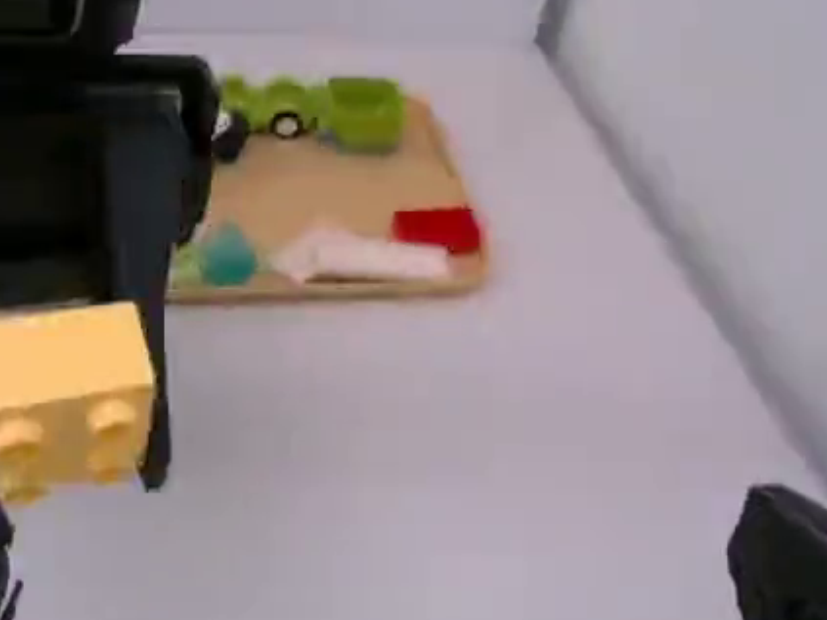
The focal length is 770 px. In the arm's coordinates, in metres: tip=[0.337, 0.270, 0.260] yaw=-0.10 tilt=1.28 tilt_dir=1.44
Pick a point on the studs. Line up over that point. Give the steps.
Studs: at (116, 421)
Where the gripper would land: below the image
Offset right in the image: about -0.041 m
Offset up in the image: about 0.028 m
Image right, in the arm's axes = (cos(yaw), sin(yaw)) = (cos(-0.10), sin(-0.10)) = (0.995, -0.100)
Image up, in the arm's axes = (-sin(yaw), cos(yaw)) = (0.100, 0.995)
Move = offset right * image right + offset up * image up = -0.041 * (0.995, -0.100) + 0.028 * (0.100, 0.995) = (-0.038, 0.032) m
Target = tip + move = (0.337, 0.270) + (-0.038, 0.032) = (0.299, 0.302) m
Length of the move = sqrt((-0.038)^2 + 0.032^2) = 0.050 m
Lined up before the move (within 0.02 m)? 0.050 >= 0.02, so no
